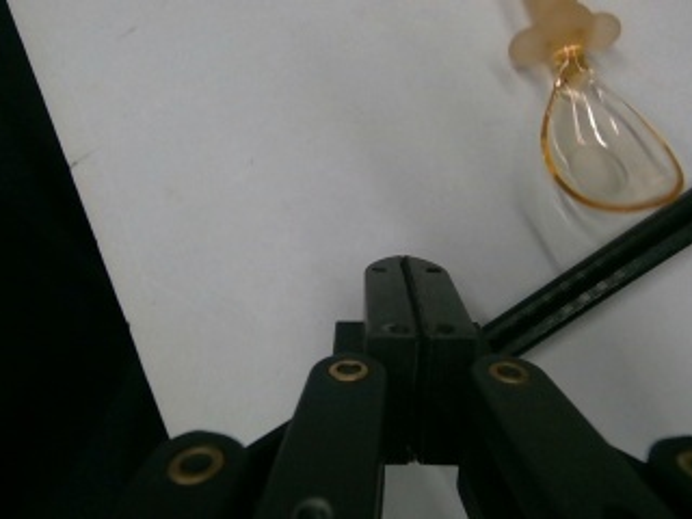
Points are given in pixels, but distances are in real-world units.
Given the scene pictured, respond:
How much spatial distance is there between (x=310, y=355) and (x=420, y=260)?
0.112 feet

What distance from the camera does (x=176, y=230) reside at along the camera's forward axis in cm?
12.3

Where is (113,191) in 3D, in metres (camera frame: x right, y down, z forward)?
(-0.063, -0.019, 0.128)

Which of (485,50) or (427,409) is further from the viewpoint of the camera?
(485,50)

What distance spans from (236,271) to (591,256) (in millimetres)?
86

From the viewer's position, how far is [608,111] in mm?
118

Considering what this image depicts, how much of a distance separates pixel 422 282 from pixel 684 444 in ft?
0.149

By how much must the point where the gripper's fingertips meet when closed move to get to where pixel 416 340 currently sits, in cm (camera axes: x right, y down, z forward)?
(0.0, 0.4, -3.9)

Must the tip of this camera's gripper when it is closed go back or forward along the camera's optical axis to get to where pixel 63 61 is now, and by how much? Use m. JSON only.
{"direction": "forward", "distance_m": 0.032}

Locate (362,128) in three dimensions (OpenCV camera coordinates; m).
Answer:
(0.004, -0.035, 0.125)

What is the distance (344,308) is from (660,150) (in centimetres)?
8.8

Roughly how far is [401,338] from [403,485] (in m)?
0.044

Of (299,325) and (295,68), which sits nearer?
(299,325)

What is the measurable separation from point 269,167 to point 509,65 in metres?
0.070

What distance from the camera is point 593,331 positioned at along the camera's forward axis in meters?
0.105

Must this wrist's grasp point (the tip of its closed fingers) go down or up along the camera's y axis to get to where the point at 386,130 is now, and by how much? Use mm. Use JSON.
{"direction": "up", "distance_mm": 43}

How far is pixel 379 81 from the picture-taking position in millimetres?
129

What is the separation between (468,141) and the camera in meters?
0.121

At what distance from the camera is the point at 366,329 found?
0.075m

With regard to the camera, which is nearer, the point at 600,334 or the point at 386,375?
the point at 386,375

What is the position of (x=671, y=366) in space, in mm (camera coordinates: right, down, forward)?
(71, 24, 101)

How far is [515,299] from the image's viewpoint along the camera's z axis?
108mm

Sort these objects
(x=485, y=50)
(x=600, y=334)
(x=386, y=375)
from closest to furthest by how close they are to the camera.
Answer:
(x=386, y=375)
(x=600, y=334)
(x=485, y=50)

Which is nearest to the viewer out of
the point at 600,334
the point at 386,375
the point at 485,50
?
the point at 386,375

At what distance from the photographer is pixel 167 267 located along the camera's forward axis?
0.394 ft

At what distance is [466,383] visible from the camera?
0.070m

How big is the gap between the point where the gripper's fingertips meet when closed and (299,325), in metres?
0.023
